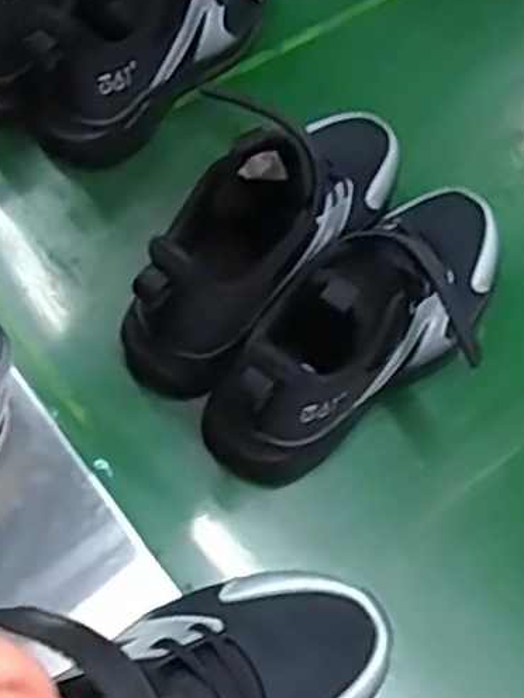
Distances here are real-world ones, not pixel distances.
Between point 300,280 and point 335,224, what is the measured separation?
0.076 metres

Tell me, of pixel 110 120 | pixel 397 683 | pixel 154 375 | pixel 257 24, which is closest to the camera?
pixel 397 683

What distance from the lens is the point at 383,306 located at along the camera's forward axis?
0.478m

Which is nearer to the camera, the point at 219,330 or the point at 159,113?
the point at 219,330

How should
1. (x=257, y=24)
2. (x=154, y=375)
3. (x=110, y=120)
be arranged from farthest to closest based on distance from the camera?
(x=257, y=24) > (x=110, y=120) > (x=154, y=375)

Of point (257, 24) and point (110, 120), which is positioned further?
point (257, 24)

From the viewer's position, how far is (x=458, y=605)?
511mm

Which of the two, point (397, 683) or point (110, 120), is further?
point (110, 120)

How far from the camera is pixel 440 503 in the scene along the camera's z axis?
53.8cm

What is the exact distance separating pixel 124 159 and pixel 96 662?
0.383m

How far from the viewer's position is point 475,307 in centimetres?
56.9

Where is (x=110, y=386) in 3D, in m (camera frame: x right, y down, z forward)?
(-0.096, 0.024, 0.553)

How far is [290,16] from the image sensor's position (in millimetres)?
694

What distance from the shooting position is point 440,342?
0.551m

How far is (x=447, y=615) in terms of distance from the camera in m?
0.508

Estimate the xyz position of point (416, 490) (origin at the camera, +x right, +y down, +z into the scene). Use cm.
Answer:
(9.3, 8.6, 54.0)

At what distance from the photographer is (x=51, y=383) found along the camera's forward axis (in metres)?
0.552

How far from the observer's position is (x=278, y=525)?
20.68 inches

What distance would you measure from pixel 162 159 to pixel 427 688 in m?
0.378

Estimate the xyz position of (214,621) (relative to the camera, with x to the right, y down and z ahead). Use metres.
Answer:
(-0.022, 0.128, 0.406)

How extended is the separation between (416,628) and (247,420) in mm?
155

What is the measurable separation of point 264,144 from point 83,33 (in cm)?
16.0

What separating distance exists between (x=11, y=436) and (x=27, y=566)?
74 mm
